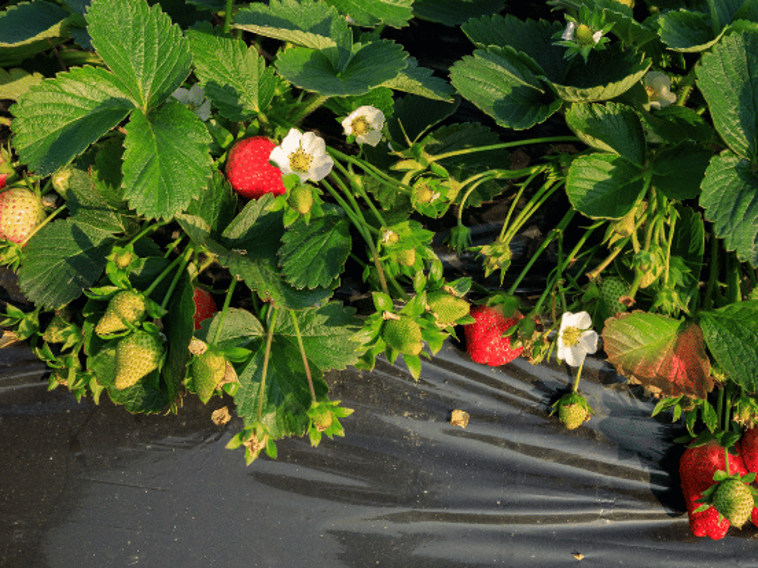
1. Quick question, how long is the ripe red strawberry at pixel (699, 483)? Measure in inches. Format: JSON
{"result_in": 1.7}
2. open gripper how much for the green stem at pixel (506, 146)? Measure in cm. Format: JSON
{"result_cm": 0.3}
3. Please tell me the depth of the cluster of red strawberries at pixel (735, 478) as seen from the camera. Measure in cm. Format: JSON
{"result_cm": 39.4}
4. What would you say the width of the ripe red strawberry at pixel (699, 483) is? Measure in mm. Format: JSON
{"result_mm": 30}
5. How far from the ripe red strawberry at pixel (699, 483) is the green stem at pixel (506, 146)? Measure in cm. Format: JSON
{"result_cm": 18.1}
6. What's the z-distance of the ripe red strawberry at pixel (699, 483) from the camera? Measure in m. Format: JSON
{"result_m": 0.419}
